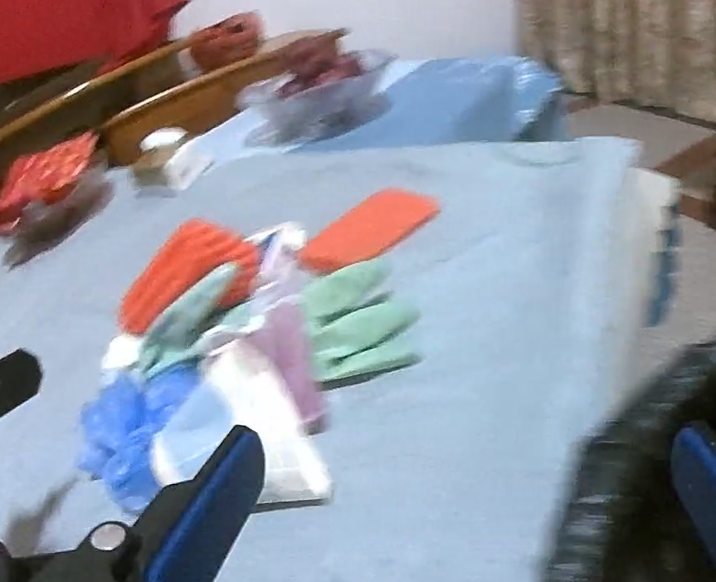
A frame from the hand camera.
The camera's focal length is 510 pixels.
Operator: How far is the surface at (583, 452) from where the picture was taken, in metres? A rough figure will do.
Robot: That's 0.21 metres.
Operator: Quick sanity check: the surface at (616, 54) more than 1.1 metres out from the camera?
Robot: yes
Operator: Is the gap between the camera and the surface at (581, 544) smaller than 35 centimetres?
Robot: yes
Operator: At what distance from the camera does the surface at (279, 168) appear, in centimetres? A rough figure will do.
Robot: Somewhere near 65 centimetres.
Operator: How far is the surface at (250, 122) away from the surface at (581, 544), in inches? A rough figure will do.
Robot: They're about 38 inches apart.
